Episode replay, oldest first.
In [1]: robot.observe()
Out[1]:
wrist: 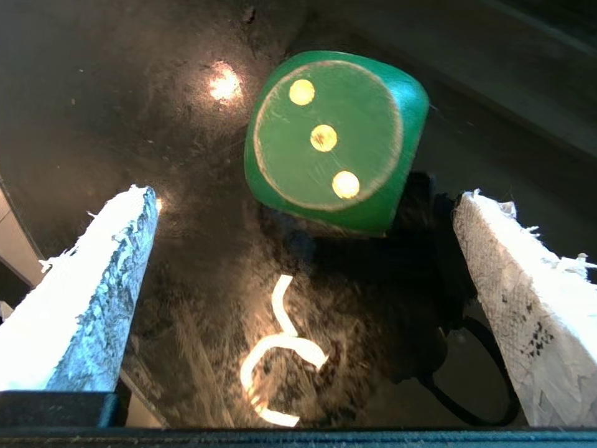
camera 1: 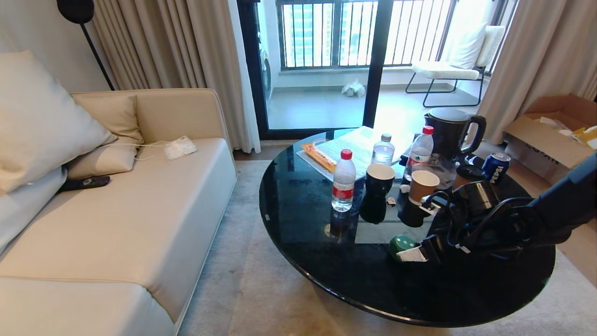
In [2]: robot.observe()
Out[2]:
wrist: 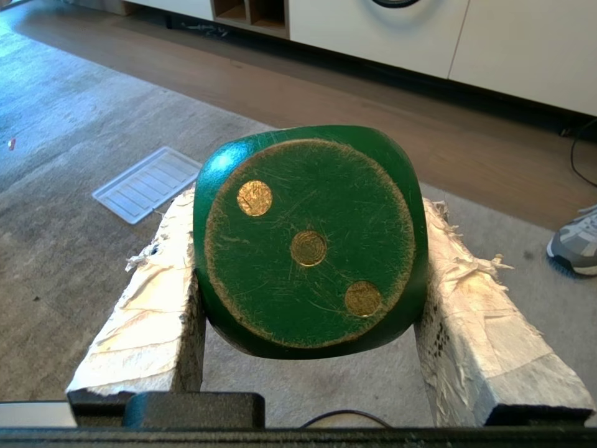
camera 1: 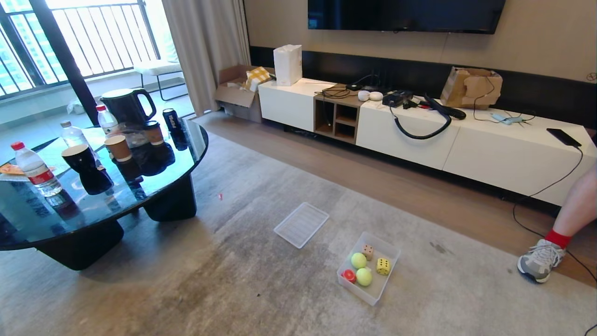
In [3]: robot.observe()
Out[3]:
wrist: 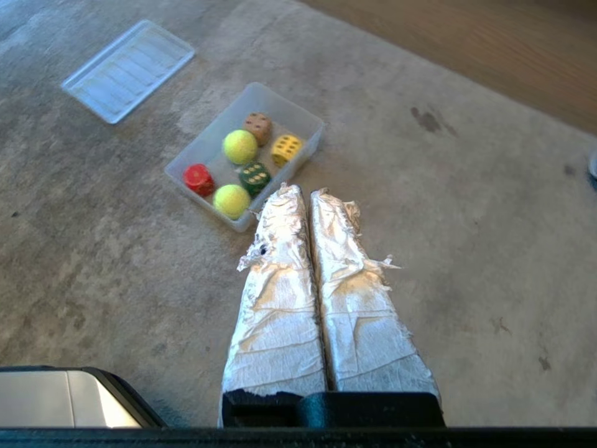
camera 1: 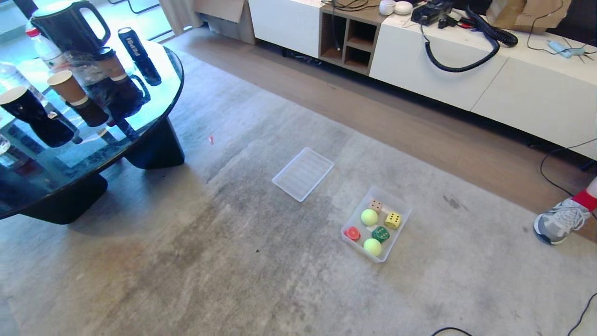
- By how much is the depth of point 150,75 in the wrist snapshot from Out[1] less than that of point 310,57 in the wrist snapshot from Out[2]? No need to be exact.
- 1441 mm
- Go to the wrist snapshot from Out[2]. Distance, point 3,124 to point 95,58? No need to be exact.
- Roughly 516 mm
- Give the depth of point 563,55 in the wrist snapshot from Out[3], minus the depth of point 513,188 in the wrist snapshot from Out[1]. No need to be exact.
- 792 mm
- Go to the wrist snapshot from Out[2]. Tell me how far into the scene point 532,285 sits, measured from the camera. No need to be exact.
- Roughly 881 mm
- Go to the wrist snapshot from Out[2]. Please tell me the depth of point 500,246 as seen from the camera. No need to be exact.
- Roughly 948 mm
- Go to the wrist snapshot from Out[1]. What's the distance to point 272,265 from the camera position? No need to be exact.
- Roughly 181 mm
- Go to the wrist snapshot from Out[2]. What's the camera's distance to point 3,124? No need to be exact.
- Roughly 1309 mm
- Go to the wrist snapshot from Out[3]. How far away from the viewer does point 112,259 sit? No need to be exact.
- Roughly 720 mm
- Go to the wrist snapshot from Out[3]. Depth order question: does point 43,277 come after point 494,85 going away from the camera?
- No
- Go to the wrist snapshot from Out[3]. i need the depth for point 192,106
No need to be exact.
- Roughly 864 mm
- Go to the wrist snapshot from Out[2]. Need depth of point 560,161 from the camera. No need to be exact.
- Roughly 1173 mm
